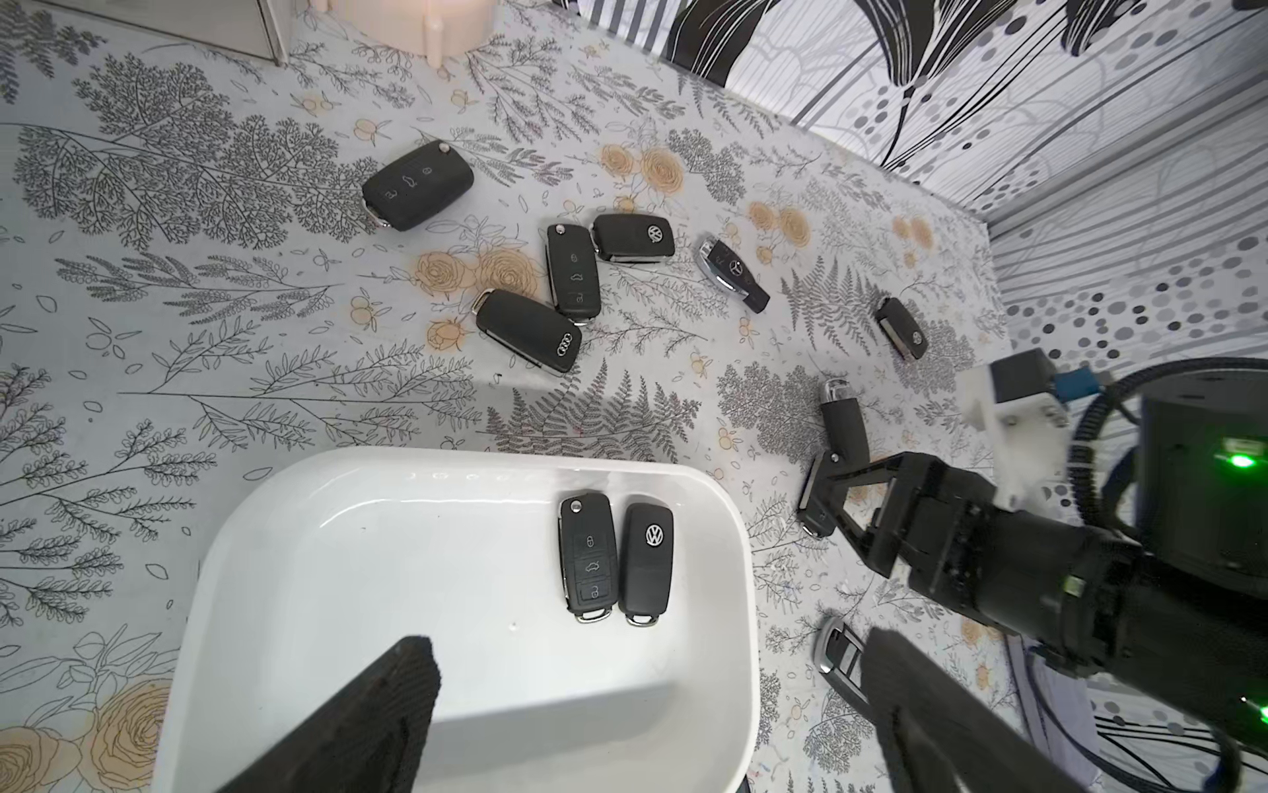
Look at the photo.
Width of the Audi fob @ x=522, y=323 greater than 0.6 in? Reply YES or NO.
YES
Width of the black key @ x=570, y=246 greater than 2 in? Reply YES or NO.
NO
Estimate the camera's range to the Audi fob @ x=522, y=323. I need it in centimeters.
Maybe 28.3 cm.
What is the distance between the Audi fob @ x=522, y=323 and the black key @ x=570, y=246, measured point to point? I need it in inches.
Roughly 2.7 in.
